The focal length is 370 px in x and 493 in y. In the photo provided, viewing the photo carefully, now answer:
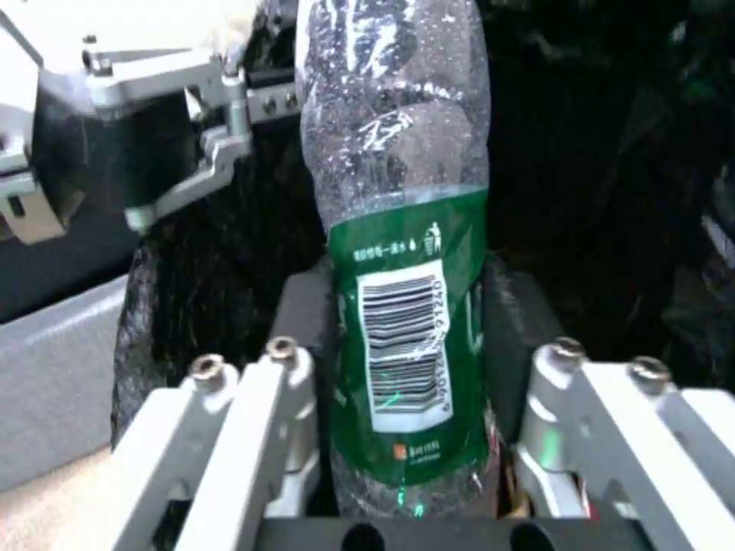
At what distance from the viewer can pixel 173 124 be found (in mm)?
149

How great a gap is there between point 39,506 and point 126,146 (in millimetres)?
603

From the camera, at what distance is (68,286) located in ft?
1.629

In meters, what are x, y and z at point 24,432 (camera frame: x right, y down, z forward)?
(-0.476, 0.163, 0.514)

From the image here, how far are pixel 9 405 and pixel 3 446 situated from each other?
55 millimetres

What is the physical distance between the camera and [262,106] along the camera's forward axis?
0.562 feet

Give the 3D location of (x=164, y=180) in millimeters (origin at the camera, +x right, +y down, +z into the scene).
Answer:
(-83, -29, 150)

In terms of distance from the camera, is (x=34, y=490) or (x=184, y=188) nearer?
(x=184, y=188)

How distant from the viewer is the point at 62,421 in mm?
526

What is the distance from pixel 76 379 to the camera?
20.11 inches

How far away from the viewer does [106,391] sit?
1.742ft

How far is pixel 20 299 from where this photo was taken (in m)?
0.482

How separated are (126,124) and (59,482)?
608mm

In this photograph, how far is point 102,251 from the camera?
498mm

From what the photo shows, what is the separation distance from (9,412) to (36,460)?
71 millimetres

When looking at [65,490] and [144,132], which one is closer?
[144,132]
